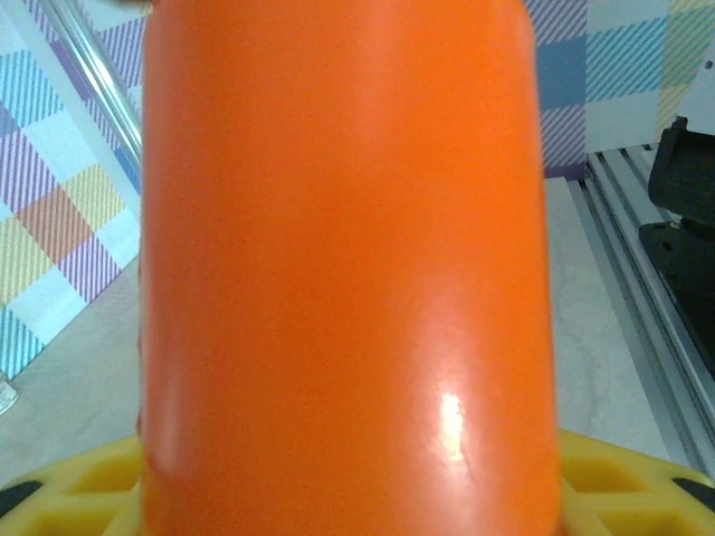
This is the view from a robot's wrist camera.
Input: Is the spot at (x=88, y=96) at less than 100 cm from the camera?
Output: yes
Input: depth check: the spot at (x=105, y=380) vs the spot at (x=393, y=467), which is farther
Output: the spot at (x=105, y=380)
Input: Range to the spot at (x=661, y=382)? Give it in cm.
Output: 32.9 cm
